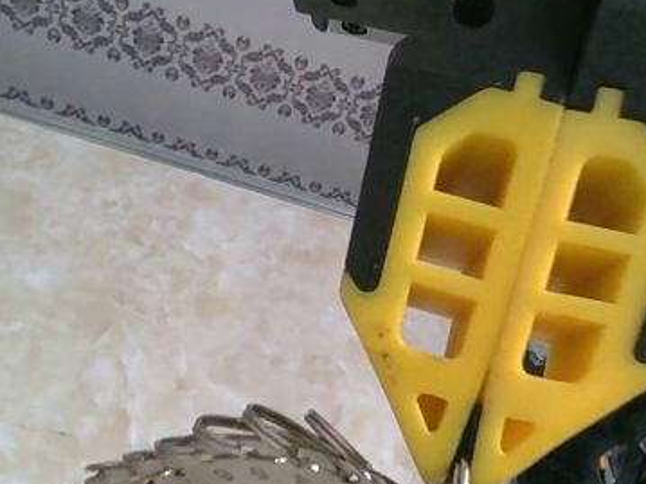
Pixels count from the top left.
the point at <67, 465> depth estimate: 0.430 m
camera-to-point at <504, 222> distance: 0.104 m
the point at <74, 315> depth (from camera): 0.517 m
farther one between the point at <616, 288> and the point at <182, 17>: the point at <182, 17>
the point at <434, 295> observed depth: 0.109 m
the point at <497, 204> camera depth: 0.107 m
